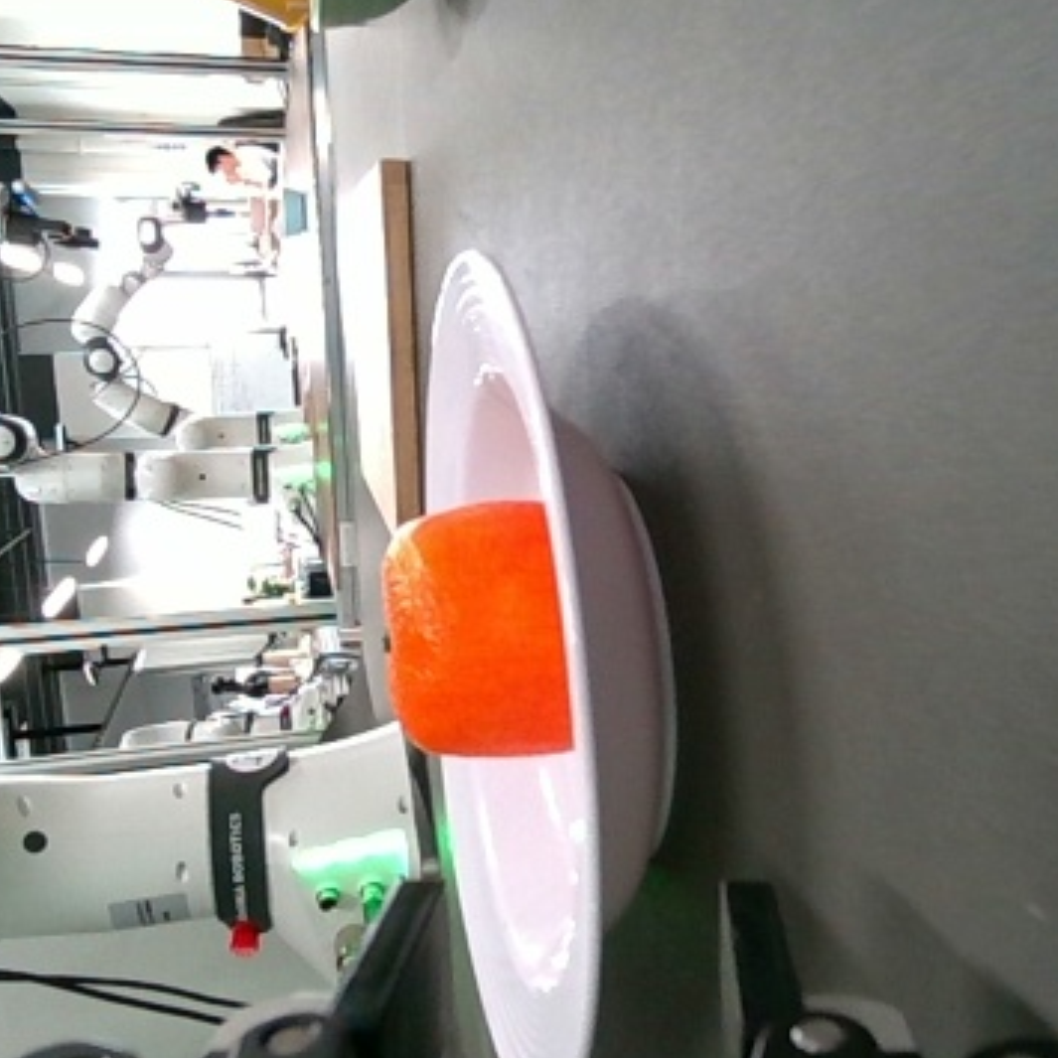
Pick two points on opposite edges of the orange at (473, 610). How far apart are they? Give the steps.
True size ~ 5.9 cm
Opposite edges: (466, 504), (484, 754)
Size in pixels = sqrt((484 - 466)**2 + (754 - 504)**2) = 251 px
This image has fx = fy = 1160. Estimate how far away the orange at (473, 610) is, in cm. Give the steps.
Depth = focal length * true size / size in pixels = 1160 * 5.9 / 251 = 27.3 cm
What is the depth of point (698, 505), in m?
0.23
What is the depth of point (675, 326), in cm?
23.7
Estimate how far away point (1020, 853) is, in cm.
13.1
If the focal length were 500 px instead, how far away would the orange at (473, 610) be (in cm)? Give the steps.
Depth = focal length * true size / size in pixels = 500 * 5.9 / 251 = 11.8 cm
